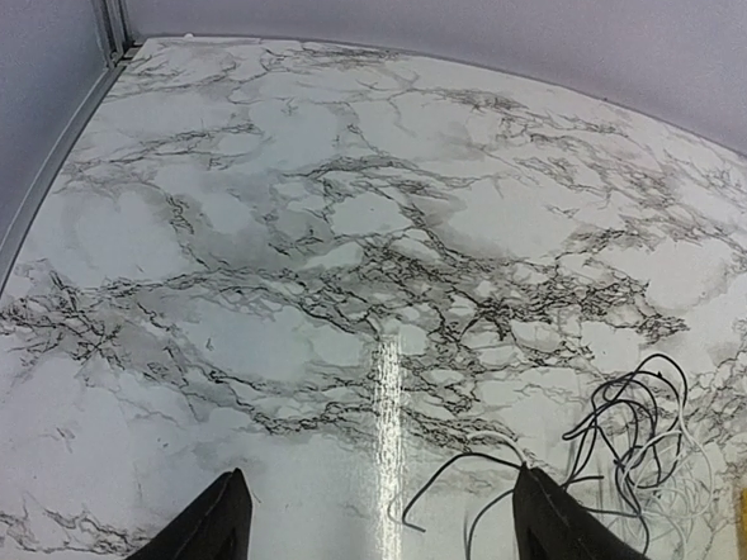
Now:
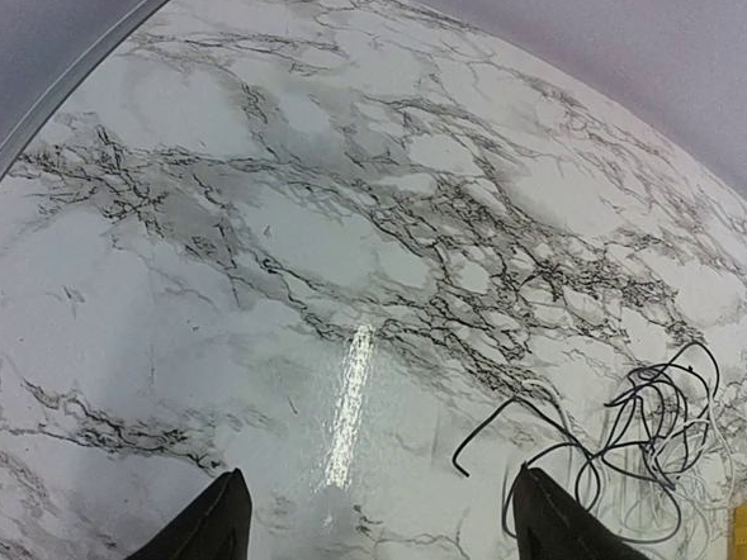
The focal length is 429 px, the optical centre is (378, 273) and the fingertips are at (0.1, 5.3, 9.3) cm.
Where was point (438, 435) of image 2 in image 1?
[391, 499]
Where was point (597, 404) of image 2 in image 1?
[560, 434]
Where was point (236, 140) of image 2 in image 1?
[169, 258]
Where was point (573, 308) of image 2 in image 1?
[524, 341]
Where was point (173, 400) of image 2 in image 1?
[160, 508]
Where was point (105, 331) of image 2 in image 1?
[96, 459]
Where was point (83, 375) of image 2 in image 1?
[88, 498]
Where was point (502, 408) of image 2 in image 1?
[453, 462]
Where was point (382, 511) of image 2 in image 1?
out of view
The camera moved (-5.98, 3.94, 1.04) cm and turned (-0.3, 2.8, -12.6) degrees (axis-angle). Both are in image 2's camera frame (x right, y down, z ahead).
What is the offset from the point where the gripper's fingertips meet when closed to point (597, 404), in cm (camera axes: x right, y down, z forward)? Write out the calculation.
Same point in image 1: (560, 434)
Lens distortion: too large to triangulate
Depth ≈ 23.8 cm
Right of the camera ≈ 13.9 cm
Down from the camera ≈ 8.3 cm
Offset = (right, down, depth) - fingertips = (13.9, 8.3, 23.8) - (0.1, 5.3, 9.3) = (13.8, 3.0, 14.5) cm
Between the fingers? no
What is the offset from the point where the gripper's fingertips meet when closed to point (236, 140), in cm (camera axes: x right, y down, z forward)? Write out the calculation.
Same point in image 1: (169, 258)
Lens distortion: too large to triangulate
Depth ≈ 24.6 cm
Right of the camera ≈ -8.7 cm
Down from the camera ≈ -8.2 cm
Offset = (right, down, depth) - fingertips = (-8.7, -8.2, 24.6) - (0.1, 5.3, 9.3) = (-8.8, -13.5, 15.3) cm
Between the fingers? no
